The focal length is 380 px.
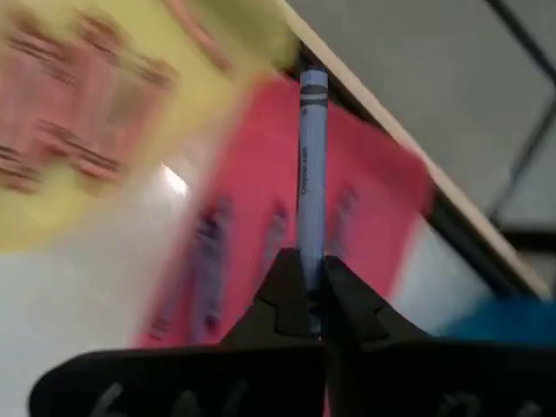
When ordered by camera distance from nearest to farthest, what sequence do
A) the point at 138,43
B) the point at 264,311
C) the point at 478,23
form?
the point at 264,311 → the point at 138,43 → the point at 478,23

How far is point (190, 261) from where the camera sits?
0.795ft

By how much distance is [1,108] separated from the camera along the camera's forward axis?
0.670 feet

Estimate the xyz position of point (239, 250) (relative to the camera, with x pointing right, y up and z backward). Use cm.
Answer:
(-2.6, -2.9, -25.4)

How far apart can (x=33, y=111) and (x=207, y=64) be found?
0.107m

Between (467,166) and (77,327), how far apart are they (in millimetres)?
1194

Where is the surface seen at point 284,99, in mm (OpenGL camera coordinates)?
(4, 76, -262)

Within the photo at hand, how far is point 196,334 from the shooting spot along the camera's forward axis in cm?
24.2

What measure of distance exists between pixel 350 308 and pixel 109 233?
198 mm

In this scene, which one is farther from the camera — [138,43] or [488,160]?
[488,160]

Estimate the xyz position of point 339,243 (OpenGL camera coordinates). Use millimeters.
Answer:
(45, -26, -276)

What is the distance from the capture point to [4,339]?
21.0cm

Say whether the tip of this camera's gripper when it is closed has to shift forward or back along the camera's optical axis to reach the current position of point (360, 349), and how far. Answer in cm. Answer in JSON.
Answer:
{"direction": "back", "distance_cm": 4.8}

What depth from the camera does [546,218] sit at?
1.286 meters

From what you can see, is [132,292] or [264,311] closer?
[264,311]

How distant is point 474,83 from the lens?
1.172m

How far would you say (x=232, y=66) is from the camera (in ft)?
0.818

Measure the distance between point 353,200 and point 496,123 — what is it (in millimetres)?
1154

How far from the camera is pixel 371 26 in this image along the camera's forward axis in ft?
3.500

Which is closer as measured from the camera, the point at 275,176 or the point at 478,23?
the point at 275,176

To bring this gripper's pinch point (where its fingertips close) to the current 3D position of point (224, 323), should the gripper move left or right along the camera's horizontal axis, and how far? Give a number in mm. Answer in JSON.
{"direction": "left", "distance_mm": 46}

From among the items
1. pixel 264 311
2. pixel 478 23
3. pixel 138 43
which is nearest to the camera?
pixel 264 311

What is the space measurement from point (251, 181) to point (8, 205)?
0.146m

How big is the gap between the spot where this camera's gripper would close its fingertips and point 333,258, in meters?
0.010

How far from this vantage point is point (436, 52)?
1133 mm

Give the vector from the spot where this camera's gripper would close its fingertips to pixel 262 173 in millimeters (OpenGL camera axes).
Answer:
(-21, 43, -153)
